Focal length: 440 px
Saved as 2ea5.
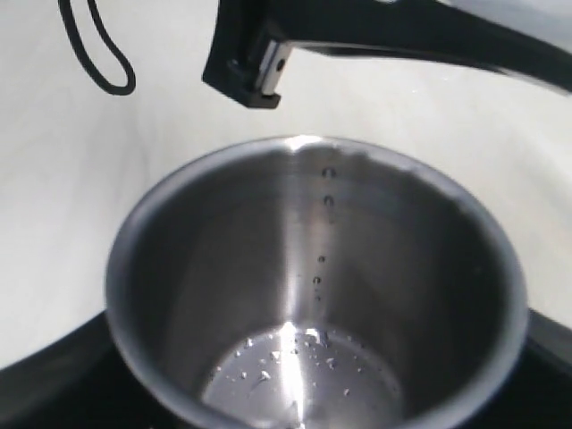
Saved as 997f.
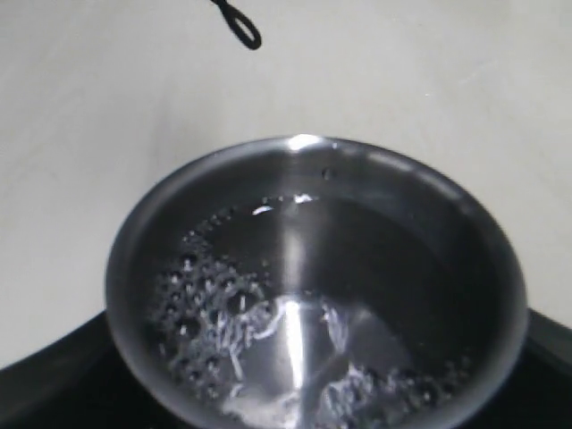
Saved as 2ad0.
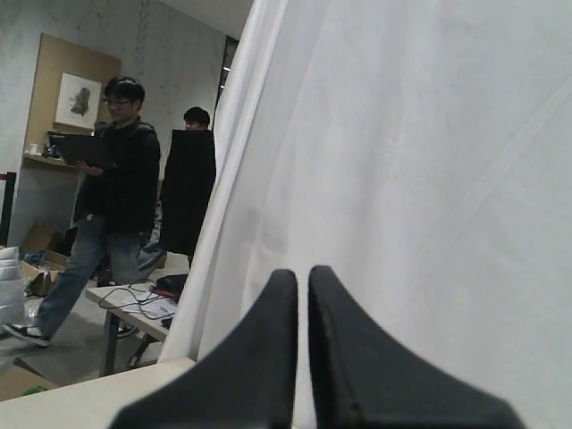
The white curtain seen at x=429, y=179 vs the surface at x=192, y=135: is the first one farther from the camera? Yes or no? No
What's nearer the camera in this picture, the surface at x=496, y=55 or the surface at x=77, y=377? The surface at x=496, y=55
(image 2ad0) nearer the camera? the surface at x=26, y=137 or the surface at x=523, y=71 The surface at x=523, y=71
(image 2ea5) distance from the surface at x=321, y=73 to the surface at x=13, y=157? About 220 mm
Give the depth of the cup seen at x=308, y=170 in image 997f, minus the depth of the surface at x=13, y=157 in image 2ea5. -136 mm
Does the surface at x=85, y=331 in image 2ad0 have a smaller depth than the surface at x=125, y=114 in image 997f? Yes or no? No
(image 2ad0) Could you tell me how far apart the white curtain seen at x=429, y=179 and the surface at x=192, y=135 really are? About 872 mm
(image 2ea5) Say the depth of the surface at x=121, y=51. About 364 mm
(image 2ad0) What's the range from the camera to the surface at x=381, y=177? About 731 mm
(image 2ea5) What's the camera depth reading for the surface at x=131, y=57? About 358 mm
